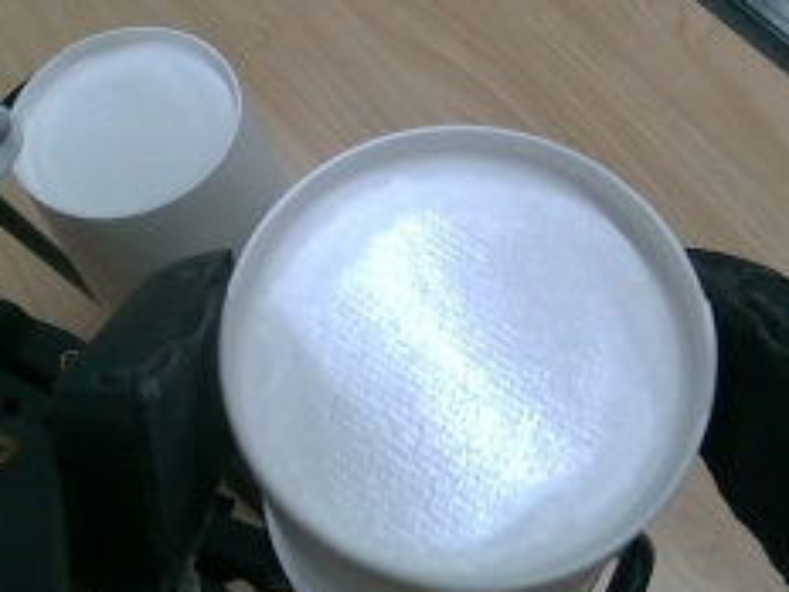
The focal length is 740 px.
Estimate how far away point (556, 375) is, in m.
0.08
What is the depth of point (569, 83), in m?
0.35
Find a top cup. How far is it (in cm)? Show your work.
Pixel: (443, 277)
Opposite edges: (264, 222), (632, 540)
Apparent size = √((632 - 264)² + (540 - 222)²) = 486 px
True size ≈ 5.1 cm
Distance = focal length · true size / apparent size = 740 · 5.1 / 486 = 7.8 cm
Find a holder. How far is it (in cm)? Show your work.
Pixel: (127, 137)
Opposite edges: (39, 207), (244, 99)
Apparent size = √((244 - 39)² + (207 - 99)²) = 232 px
True size ≈ 5.2 cm
Distance = focal length · true size / apparent size = 740 · 5.2 / 232 = 16.6 cm
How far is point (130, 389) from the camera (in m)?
0.07
